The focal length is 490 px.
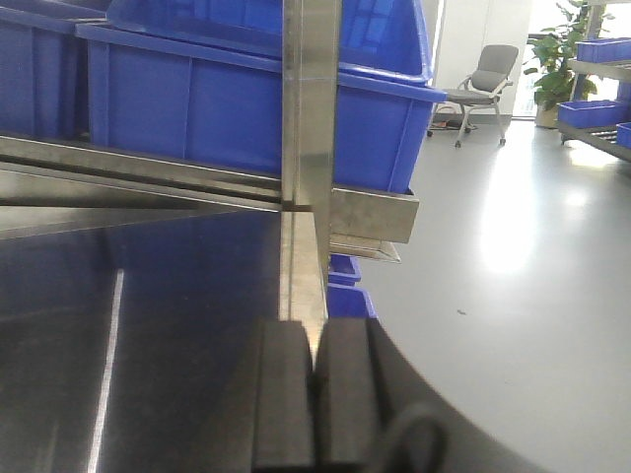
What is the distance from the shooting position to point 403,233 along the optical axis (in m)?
0.674

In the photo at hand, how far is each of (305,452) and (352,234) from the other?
1.976 feet

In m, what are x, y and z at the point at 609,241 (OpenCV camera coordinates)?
(1.577, 0.120, 2.617)

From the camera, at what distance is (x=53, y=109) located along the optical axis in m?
0.648

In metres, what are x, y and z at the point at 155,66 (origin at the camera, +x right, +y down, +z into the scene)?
(-0.198, -0.191, 0.612)

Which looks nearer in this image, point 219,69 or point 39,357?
point 39,357

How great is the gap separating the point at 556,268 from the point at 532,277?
7.05 inches

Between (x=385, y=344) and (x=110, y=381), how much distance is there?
26.1 cm

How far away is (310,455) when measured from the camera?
76 mm

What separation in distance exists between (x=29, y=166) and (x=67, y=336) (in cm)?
34.4

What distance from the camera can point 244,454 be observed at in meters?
0.076

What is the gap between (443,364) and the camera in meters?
1.640

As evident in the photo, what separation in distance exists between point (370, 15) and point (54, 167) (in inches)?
23.17

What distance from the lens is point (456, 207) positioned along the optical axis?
9.898ft

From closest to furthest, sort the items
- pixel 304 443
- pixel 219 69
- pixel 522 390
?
pixel 304 443
pixel 219 69
pixel 522 390

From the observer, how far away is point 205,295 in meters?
0.413

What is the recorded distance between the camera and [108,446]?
0.865ft

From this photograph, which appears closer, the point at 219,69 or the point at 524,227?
the point at 219,69

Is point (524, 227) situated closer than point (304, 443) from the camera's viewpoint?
No

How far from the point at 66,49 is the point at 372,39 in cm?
52.6

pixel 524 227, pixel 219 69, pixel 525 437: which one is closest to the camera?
pixel 219 69

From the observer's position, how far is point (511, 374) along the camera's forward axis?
1606 mm

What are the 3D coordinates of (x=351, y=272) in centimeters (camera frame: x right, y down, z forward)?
(10.2, 14.4, 132.3)
